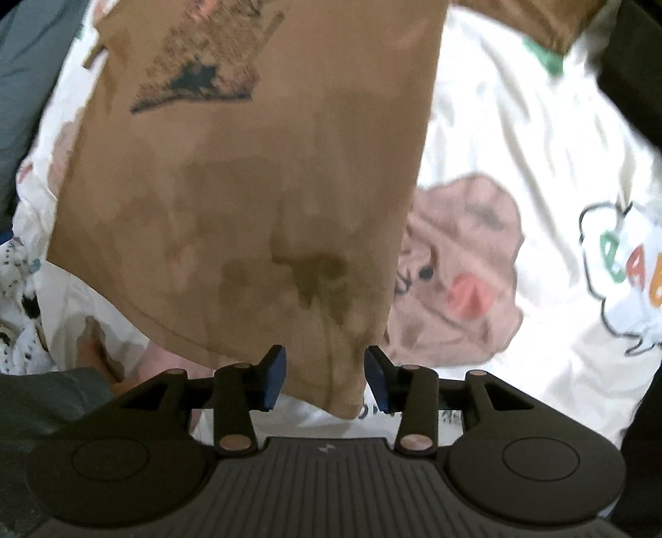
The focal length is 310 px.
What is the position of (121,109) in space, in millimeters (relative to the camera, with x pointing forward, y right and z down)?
(307, -287, -239)

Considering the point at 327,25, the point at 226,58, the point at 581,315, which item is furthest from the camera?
the point at 226,58

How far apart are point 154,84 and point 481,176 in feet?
1.278

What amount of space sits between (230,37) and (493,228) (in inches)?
13.46

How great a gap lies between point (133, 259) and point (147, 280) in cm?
3.6

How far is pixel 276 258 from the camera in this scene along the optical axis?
0.245m

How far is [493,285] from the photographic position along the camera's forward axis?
202mm

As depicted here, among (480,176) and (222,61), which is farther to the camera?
(222,61)

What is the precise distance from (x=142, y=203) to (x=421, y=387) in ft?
1.091

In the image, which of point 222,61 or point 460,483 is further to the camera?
point 222,61

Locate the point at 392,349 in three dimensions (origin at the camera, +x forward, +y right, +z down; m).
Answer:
(0.223, 0.047, 0.050)

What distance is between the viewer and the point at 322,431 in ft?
0.812

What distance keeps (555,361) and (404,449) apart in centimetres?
21.2

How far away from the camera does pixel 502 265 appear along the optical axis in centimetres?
20.0

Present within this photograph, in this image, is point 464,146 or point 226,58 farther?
point 226,58

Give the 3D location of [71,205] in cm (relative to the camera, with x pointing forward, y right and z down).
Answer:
(34.0, -39.4, -11.8)

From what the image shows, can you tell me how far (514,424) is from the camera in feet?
0.186

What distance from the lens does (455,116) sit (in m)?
0.204

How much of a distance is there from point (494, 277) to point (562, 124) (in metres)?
0.150

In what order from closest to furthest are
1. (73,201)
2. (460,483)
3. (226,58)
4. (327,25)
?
(460,483) < (327,25) < (226,58) < (73,201)

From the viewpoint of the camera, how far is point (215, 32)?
10.41 inches

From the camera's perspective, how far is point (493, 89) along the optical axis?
0.632ft

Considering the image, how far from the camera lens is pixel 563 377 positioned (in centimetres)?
18.6
